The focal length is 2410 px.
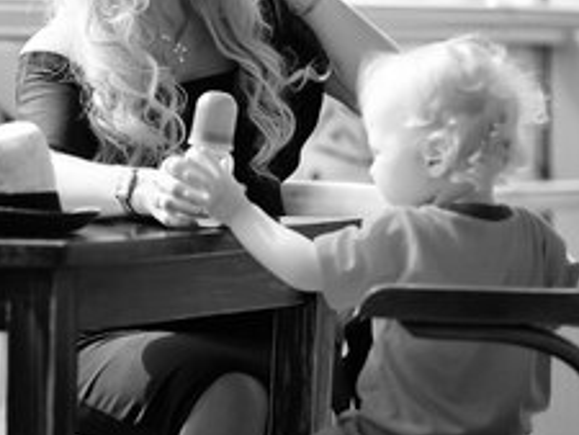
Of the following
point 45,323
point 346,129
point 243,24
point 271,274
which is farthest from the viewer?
point 346,129

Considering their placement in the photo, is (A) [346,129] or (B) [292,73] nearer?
(B) [292,73]

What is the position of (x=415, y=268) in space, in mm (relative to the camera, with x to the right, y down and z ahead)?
(133, 54, 2579)

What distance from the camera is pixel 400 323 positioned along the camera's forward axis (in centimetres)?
251

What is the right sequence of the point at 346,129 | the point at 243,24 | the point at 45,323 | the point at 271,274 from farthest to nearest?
the point at 346,129 → the point at 243,24 → the point at 271,274 → the point at 45,323

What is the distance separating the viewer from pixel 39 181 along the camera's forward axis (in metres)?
2.59

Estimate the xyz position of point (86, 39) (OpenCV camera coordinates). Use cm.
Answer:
(-27, -24, 321)

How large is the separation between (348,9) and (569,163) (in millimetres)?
1988

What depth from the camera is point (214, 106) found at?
267cm

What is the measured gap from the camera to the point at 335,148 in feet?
15.8

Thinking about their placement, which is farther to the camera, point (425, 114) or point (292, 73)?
point (292, 73)

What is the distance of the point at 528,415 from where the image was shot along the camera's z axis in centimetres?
269

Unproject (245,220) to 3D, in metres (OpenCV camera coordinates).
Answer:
(-0.05, 0.00, 2.59)

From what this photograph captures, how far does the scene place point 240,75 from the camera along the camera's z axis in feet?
10.8

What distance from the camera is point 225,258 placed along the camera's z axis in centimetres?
267

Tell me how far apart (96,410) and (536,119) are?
710 mm

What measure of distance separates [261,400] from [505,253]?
48 centimetres

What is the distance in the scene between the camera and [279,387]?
2.93 metres

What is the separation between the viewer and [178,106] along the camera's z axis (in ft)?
10.6

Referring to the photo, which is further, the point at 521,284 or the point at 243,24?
the point at 243,24

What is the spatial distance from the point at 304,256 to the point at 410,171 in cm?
19

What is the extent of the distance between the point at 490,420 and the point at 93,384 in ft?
2.21

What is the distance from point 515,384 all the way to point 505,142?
0.88 ft
